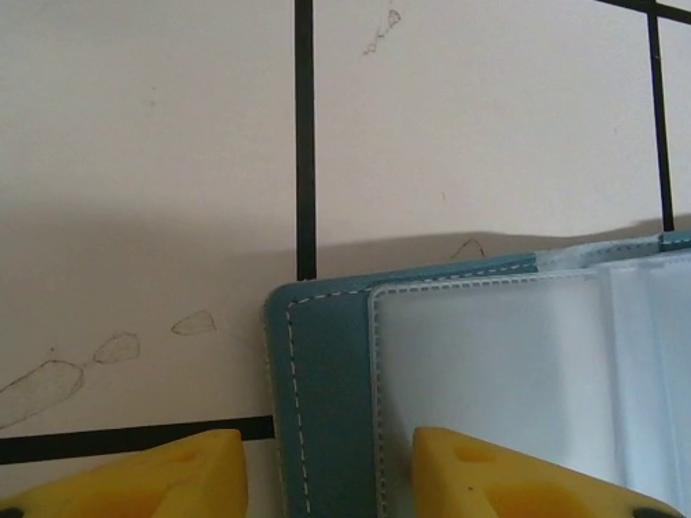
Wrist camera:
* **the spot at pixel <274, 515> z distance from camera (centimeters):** 9.5
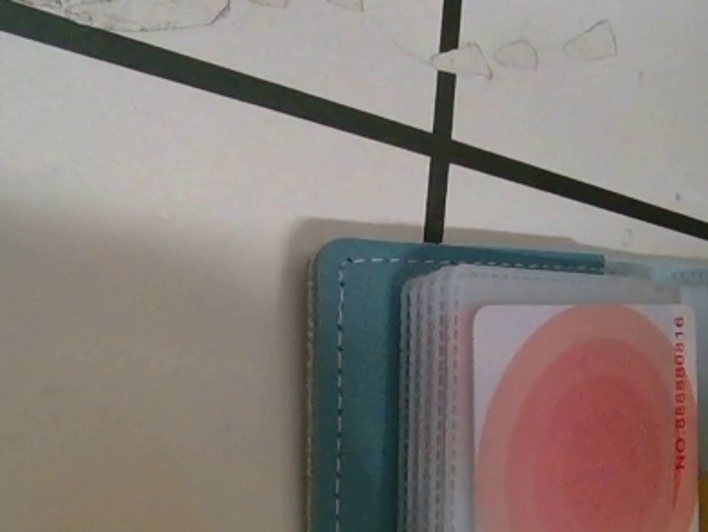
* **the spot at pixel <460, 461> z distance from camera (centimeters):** 9.9
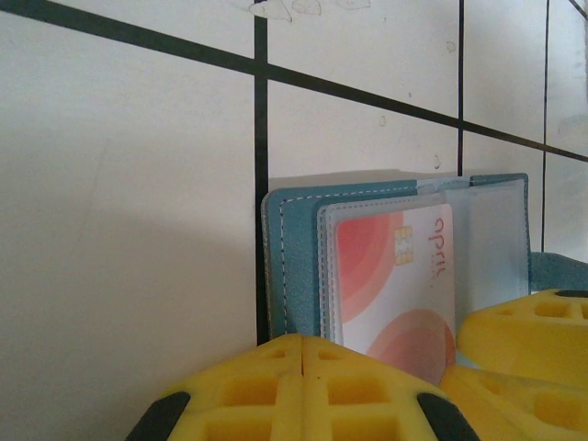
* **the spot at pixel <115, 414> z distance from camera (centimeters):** 7.2
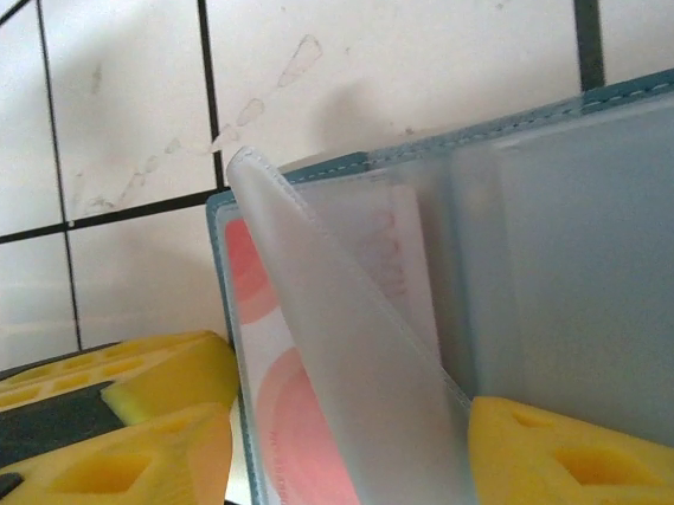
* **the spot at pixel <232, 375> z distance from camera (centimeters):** 13.5
